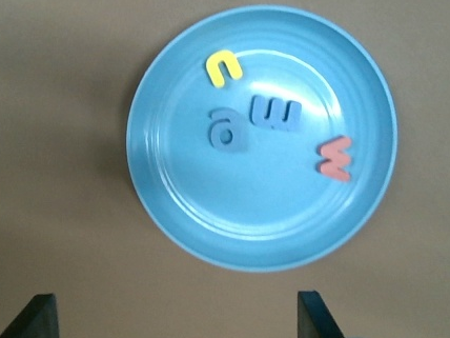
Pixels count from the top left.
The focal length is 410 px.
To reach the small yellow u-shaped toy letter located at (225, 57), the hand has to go right.
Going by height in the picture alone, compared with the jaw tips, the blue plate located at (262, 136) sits higher.
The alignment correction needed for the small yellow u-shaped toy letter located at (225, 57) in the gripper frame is 0.027 m right and 0.110 m up.
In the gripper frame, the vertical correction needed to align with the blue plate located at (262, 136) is 0.052 m up.
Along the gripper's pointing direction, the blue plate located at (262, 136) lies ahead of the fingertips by 0.156 m.
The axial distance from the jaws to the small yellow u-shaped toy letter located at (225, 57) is 0.146 m.
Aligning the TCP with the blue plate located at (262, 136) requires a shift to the right.
